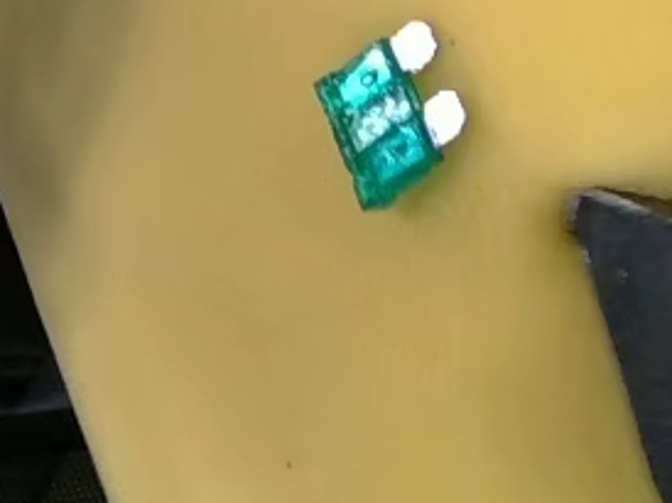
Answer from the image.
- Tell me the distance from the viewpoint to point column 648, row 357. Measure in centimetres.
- 9.0 cm
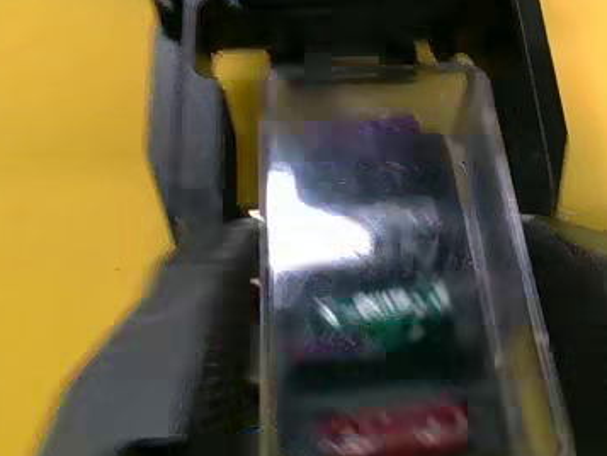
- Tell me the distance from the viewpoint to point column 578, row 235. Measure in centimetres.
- 8.6 cm
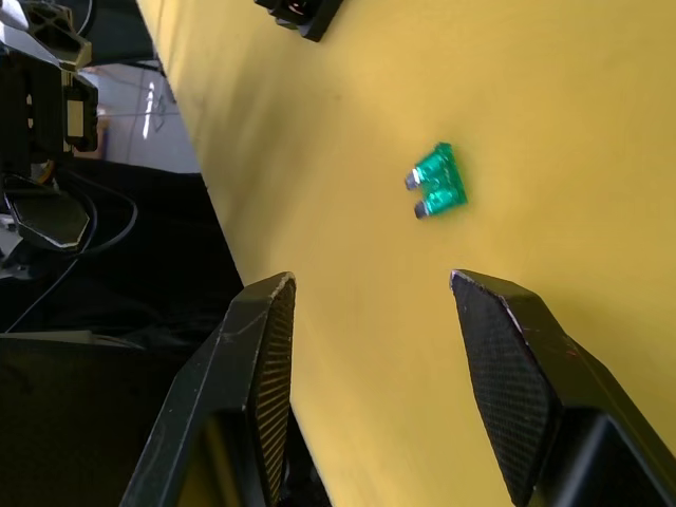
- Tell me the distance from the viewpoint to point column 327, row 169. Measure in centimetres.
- 17.1 cm
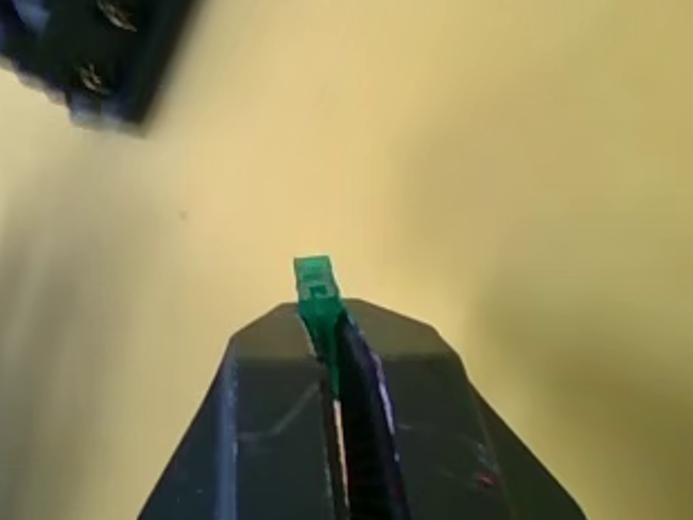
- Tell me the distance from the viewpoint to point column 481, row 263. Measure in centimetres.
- 11.3 cm
